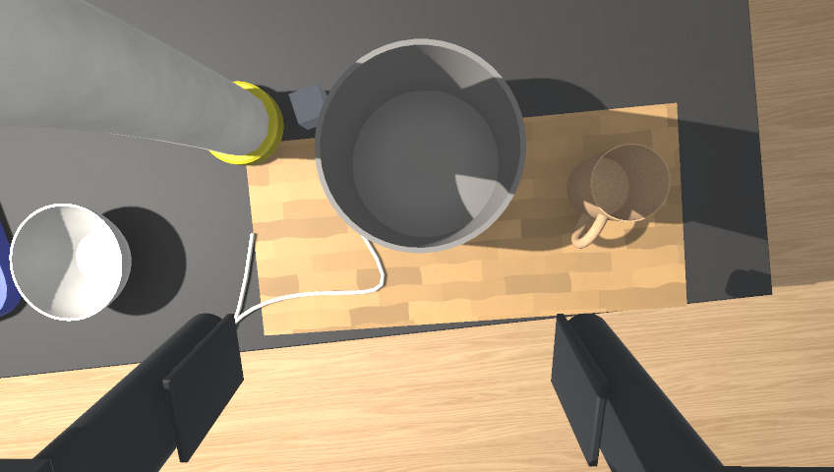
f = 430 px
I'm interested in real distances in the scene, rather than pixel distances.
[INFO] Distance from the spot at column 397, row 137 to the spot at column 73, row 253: 40 centimeters
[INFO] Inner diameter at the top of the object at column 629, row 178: 7 centimeters
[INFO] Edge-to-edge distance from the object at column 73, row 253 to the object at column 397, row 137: 24 centimeters
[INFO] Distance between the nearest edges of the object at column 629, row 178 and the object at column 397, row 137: 7 centimeters
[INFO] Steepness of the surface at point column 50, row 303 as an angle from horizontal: 69 deg
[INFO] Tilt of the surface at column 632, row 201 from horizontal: 88 deg
